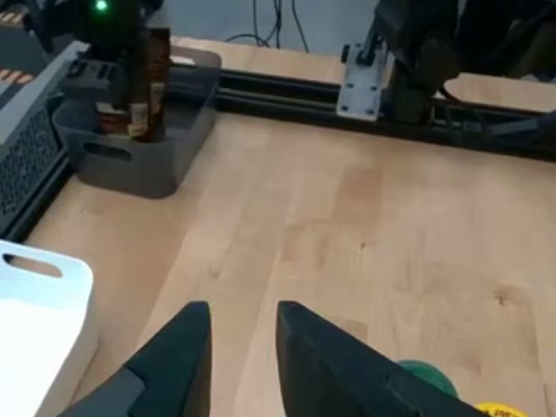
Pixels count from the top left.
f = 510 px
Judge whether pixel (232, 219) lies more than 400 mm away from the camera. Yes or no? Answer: Yes.
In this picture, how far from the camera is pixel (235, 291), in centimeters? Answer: 47.6 cm.
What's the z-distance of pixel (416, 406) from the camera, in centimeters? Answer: 6.4 cm.
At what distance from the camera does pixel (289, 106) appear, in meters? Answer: 0.676 m.
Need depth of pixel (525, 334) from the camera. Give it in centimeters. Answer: 47.3 cm.
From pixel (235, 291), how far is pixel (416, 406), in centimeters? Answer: 41.9 cm.
